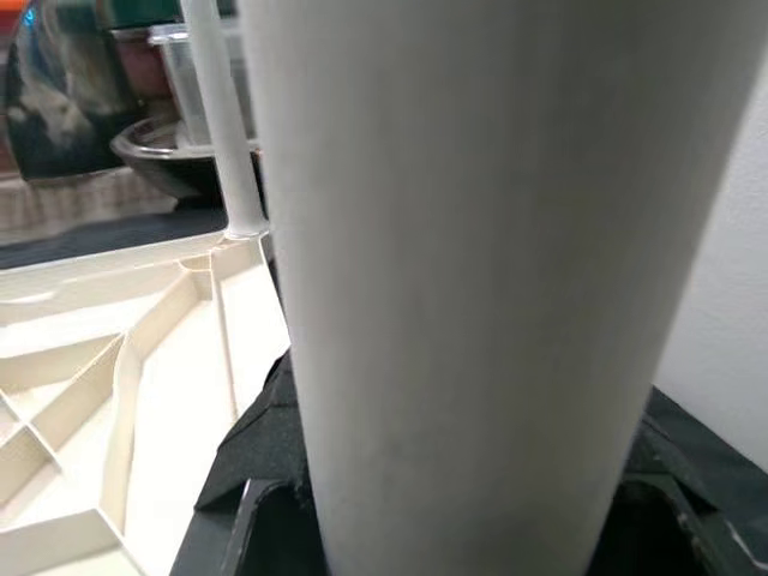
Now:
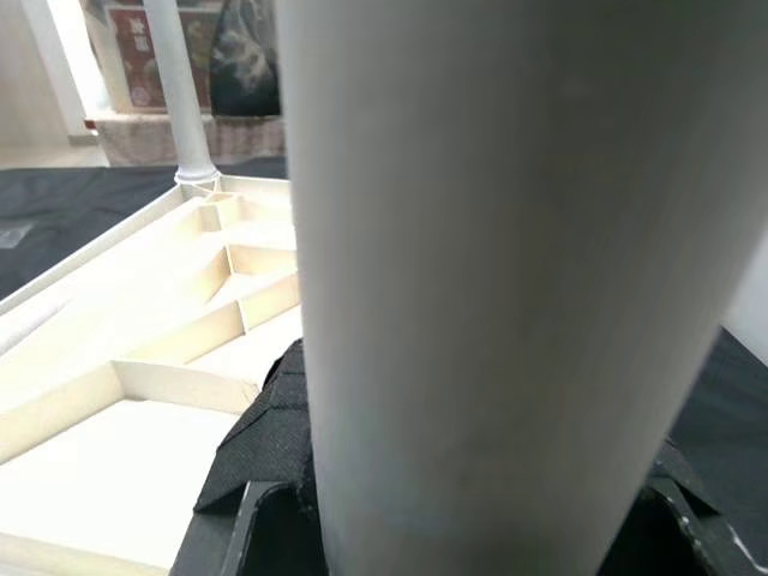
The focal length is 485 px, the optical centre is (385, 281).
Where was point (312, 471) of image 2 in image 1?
moved
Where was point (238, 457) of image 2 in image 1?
on the gripper
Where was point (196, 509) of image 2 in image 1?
on the gripper
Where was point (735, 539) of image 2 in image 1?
on the gripper
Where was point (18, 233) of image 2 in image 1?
out of view
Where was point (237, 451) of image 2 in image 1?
on the gripper
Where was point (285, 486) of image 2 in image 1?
on the gripper
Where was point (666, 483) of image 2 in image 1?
on the gripper
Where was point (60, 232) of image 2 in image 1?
out of view
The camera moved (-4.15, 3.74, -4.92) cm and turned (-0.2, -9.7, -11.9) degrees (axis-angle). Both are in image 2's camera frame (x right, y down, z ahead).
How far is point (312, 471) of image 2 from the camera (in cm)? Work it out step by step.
Match in image 1: it moved, so can't triangulate
Depth ≈ 6.2 cm
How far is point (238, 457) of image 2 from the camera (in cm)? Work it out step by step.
Match in image 1: it moves with the camera, so can't triangulate
Depth ≈ 6.4 cm
